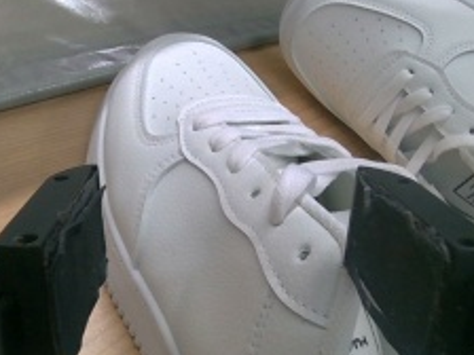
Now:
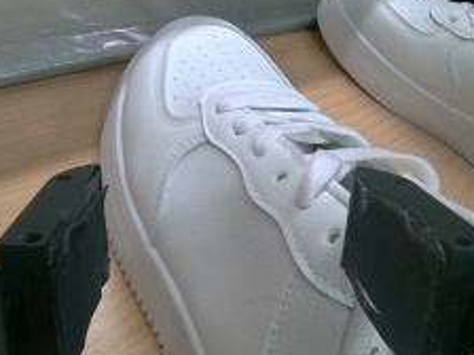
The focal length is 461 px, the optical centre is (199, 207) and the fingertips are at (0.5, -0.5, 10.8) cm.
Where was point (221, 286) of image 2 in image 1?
[200, 307]
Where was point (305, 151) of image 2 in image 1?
[282, 164]
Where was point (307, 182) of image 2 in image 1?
[279, 198]
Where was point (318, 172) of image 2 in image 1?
[290, 187]
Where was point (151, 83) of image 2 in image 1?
[130, 103]
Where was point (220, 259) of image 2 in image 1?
[199, 279]
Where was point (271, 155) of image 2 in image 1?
[247, 171]
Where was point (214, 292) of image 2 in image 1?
[195, 314]
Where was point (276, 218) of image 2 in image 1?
[249, 236]
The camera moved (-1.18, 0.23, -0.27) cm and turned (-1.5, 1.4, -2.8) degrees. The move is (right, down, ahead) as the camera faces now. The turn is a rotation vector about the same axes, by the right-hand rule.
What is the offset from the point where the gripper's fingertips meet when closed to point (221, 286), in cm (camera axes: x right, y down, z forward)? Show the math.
Same point in image 1: (200, 307)
Lens distortion: small
With the camera's turn undone = (200, 307) rotated by (1.5, -1.4, 2.8) degrees = (184, 294)
Disparity in x = 184 - 221 = -37 px
Pixels from centre = 184 - 199 = -15 px
Depth = (focal length * move right - pixels from centre * move ahead) / disparity = (461 * (-1.18) - (-15) * (-0.27)) / (-37) = (-543.98 - 4.05) / (-37) = -548.03 / (-37) = 14.8 cm
Right of the camera = (x - centre x) * depth / focal length = (221 - 199) * 14.8 / 461 = 0.7 cm
Down from the camera = (y - centre y) * depth / focal length = (286 - 207) * 14.8 / 461 = 2.5 cm
From the fingertips = (right, down, depth) - fingertips = (0.7, 2.5, 14.8) - (0.5, -0.5, 10.8) = (0.2, 3.0, 4.0) cm
Between the fingers? no
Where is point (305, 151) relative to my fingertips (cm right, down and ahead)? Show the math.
Same point in image 1: (282, 164)
Lens distortion: small
With the camera's turn undone = (282, 164) rotated by (1.5, -1.4, 2.8) degrees = (273, 156)
Disparity in x = 273 - 305 = -32 px
Pixels from centre = 273 - 199 = 74 px
Depth = (focal length * move right - pixels from centre * move ahead) / disparity = (461 * (-1.18) - 74 * (-0.27)) / (-32) = (-543.98 - (-19.98)) / (-32) = -524 / (-32) = 16.4 cm
Right of the camera = (x - centre x) * depth / focal length = (305 - 199) * 16.4 / 461 = 3.8 cm
Down from the camera = (y - centre y) * depth / focal length = (151 - 207) * 16.4 / 461 = -2.0 cm
From the fingertips = (right, down, depth) - fingertips = (3.8, -2.0, 16.4) - (0.5, -0.5, 10.8) = (3.3, -1.5, 5.6) cm
Between the fingers? no
